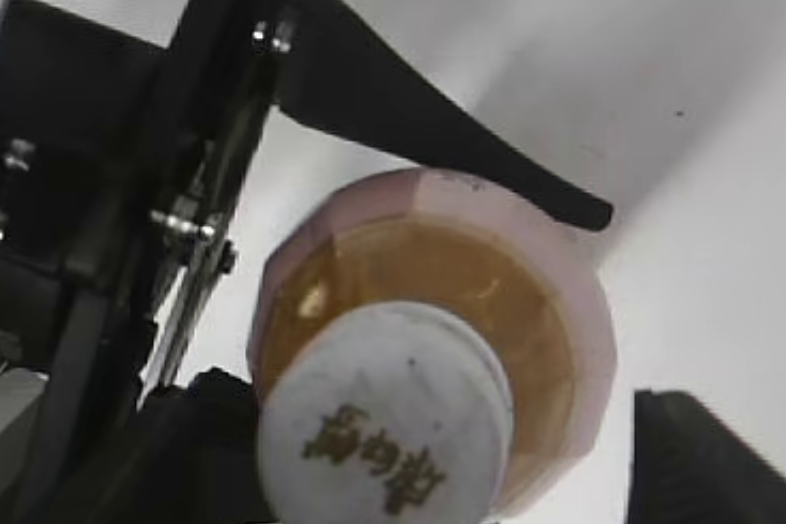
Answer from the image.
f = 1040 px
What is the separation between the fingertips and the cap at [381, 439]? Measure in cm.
0.9 centimeters.

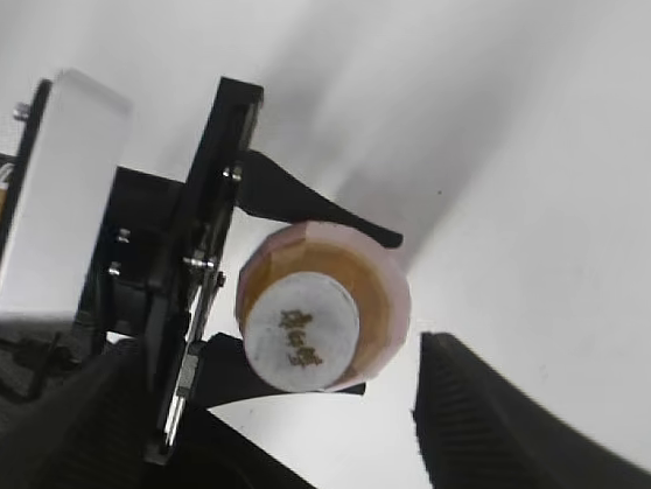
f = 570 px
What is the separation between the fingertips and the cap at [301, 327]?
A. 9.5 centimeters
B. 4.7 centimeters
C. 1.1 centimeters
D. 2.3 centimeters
D

